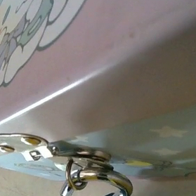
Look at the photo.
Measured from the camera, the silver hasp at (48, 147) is 8 centimetres away.
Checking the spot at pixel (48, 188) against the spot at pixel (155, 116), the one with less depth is the spot at pixel (155, 116).
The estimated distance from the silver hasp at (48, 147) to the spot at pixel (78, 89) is 4 centimetres.
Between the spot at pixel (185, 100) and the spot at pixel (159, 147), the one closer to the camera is the spot at pixel (185, 100).
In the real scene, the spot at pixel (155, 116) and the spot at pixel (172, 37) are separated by 2 centimetres, point to point.
